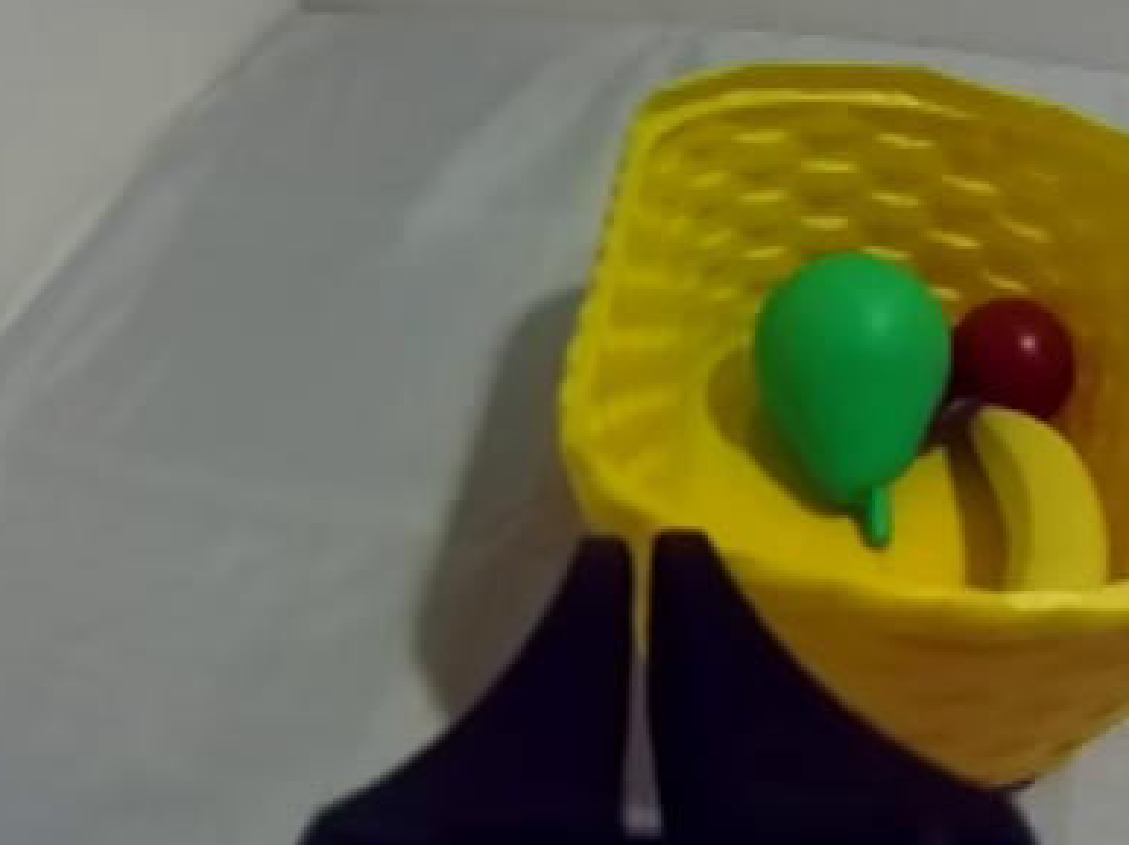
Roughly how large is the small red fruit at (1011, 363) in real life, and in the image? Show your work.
Actual size ≈ 3.6 cm
Opposite edges: (1004, 404), (1023, 300)
Size in pixels = sqrt((1023 - 1004)^2 + (404 - 300)^2) = 106 px
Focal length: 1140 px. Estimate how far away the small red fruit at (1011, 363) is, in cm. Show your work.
Distance from the camera = focal length * actual size / size in pixels = 1140 * 3.6 / 106 = 38.7 cm
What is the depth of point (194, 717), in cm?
31.5
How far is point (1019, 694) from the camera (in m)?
0.225
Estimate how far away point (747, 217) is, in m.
0.400
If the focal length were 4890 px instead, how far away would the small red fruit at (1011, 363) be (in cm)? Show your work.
Distance from the camera = focal length * actual size / size in pixels = 4890 * 3.6 / 106 = 166.1 cm
